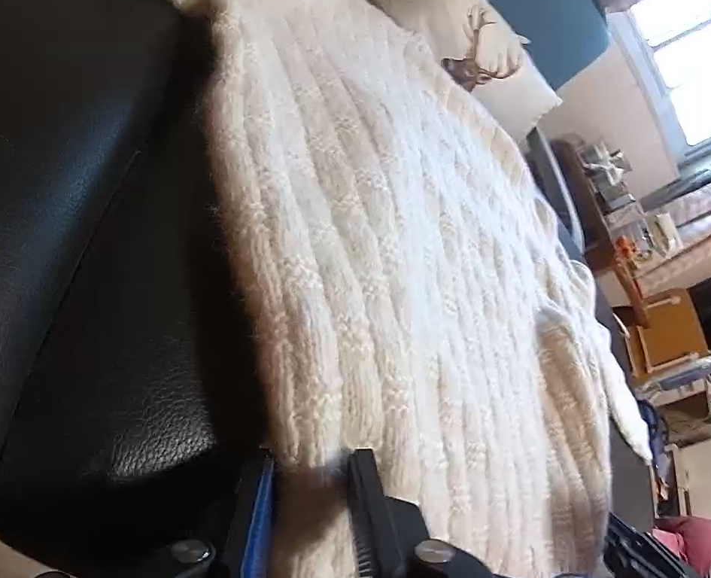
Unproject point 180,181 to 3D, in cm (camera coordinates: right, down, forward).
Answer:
(-6.1, -4.0, 15.4)

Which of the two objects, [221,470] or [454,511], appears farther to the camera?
[454,511]

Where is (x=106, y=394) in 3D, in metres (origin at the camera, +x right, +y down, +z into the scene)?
(-0.065, 0.026, 0.106)

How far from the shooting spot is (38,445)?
0.088 m

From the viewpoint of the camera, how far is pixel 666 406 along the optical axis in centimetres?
232.6

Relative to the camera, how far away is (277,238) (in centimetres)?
13.8

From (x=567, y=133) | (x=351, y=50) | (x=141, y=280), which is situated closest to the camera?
(x=141, y=280)

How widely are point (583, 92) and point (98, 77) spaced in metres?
1.608

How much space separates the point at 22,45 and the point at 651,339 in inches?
102.89

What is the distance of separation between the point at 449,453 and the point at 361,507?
82 millimetres

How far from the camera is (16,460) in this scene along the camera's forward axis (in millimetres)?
83

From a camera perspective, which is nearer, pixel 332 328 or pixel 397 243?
pixel 332 328

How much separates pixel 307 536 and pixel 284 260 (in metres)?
0.078

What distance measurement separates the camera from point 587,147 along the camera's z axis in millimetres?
1438

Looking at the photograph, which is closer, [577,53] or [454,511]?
[454,511]

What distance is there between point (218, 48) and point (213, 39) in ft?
0.044

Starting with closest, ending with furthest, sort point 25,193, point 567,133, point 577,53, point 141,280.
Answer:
point 25,193 → point 141,280 → point 577,53 → point 567,133

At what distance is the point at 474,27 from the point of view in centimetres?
84.2

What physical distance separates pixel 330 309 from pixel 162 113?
0.101 metres

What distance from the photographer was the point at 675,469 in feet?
6.777

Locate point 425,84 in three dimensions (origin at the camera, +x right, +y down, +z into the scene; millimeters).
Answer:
(62, -174, 366)

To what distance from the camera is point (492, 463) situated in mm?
190

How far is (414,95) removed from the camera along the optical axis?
0.325 meters
